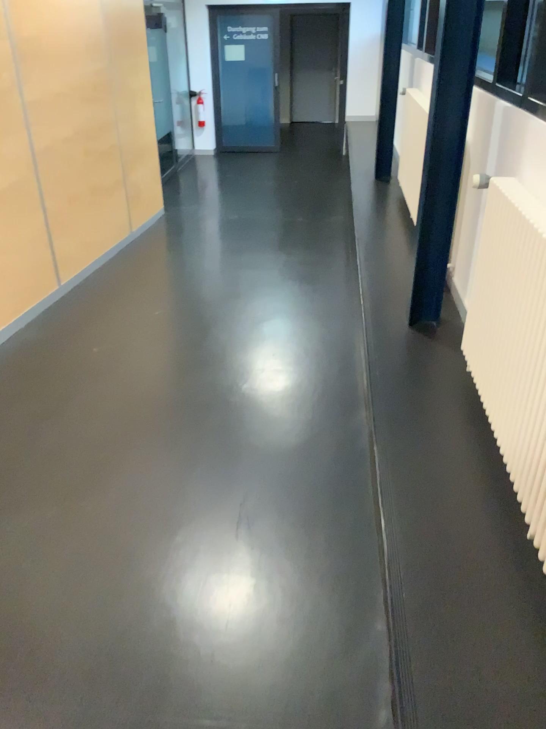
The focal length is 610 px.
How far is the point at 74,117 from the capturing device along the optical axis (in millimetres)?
4250

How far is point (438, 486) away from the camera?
6.76 feet

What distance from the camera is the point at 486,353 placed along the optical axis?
7.36 ft

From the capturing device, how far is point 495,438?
7.31ft

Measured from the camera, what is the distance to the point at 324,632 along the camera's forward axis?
1.64 m

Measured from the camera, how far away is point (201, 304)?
4.05 meters

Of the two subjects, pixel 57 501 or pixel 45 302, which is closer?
pixel 57 501

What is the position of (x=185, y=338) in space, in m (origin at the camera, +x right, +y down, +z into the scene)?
(-0.51, -0.10, 3.54)

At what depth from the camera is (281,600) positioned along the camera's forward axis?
174 centimetres

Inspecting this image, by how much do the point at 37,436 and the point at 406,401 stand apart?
1570mm

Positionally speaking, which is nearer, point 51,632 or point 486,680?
point 486,680

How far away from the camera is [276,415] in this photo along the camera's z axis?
107 inches

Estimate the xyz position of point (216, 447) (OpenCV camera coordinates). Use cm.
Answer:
(-23, 37, 249)

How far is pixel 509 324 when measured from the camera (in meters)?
2.12

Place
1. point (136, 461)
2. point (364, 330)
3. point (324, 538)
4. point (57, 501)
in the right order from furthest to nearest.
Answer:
point (364, 330) → point (136, 461) → point (57, 501) → point (324, 538)

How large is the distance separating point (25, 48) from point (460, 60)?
2.47 metres

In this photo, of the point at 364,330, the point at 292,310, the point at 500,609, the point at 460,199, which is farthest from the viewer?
the point at 292,310

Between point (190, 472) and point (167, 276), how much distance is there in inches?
101

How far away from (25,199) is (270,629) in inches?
116

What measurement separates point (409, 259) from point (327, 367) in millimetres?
1235

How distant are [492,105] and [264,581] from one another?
2.15 metres

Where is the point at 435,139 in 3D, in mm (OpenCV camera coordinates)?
(770, -1023, 2865)

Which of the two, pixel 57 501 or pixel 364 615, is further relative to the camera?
pixel 57 501
